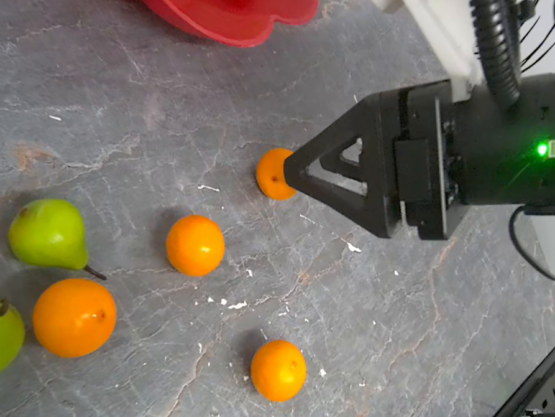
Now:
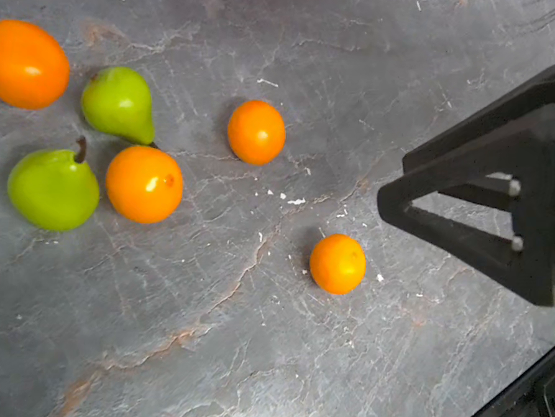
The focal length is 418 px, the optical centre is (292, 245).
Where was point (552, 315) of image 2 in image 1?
[489, 384]
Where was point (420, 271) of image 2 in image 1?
[362, 359]
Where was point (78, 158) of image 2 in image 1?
[0, 311]
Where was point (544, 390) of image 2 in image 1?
out of view
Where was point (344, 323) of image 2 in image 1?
out of view
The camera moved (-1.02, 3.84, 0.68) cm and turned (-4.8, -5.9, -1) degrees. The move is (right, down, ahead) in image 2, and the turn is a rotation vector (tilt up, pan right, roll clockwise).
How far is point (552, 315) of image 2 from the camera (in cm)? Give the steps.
Match in image 1: (489, 384)
Lens distortion: small, but non-square pixels can throw off triangulation
Depth by eye ≈ 40.7 cm
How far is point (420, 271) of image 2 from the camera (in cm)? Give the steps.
Match in image 1: (362, 359)
Lens distortion: small, but non-square pixels can throw off triangulation
Depth by eye ≈ 31.1 cm
